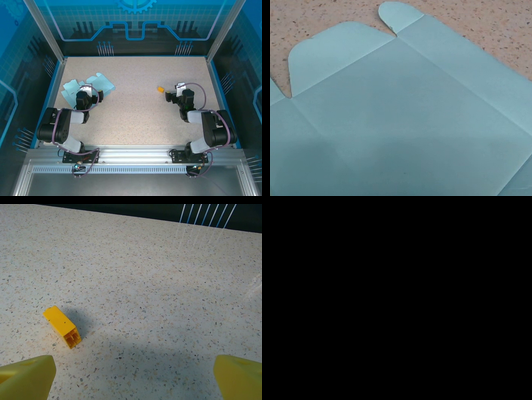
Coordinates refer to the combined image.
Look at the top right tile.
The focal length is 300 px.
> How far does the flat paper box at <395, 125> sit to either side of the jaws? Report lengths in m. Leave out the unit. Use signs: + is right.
-0.012
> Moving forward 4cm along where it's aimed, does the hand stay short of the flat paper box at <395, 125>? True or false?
True.
